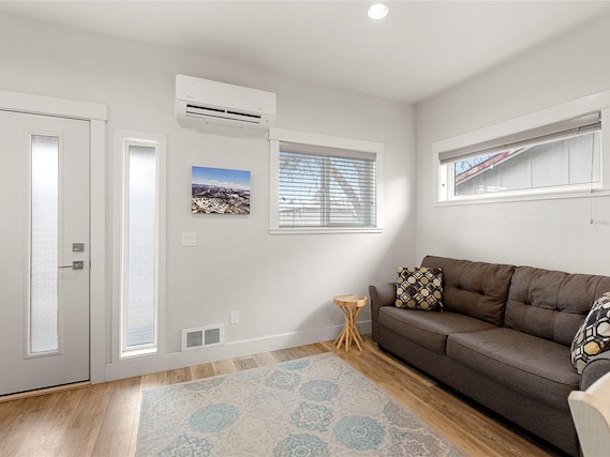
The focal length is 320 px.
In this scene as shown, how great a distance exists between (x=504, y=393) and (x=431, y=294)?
44.5 inches

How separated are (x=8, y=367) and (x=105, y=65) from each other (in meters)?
2.36

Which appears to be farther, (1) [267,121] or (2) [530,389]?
(1) [267,121]

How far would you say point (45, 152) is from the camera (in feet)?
8.22

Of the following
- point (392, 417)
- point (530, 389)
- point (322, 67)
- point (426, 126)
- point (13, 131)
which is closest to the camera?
point (530, 389)

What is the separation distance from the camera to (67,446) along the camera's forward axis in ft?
6.07

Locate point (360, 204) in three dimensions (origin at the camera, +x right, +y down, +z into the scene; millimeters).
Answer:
(648, -273, 3710)

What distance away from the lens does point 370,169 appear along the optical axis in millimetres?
3734

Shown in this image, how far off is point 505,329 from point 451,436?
99cm

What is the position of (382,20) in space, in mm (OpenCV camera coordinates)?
(571, -1533, 2358)

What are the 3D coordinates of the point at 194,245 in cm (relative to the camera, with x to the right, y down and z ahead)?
(-98, 15, 292)

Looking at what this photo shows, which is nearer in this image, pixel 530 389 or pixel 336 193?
pixel 530 389

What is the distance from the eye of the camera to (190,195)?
9.50 feet

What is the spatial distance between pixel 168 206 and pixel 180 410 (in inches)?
62.3

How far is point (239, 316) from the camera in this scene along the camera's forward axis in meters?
3.09

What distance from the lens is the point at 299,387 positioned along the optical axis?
2.45 m

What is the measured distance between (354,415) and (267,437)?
565 millimetres

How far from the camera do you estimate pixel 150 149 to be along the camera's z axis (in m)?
2.83

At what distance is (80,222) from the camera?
258 cm

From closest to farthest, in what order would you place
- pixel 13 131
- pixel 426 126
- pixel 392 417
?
pixel 392 417 → pixel 13 131 → pixel 426 126

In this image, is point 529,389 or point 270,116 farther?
point 270,116

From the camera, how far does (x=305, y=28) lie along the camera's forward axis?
248 cm

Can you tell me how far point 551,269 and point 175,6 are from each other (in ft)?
11.4
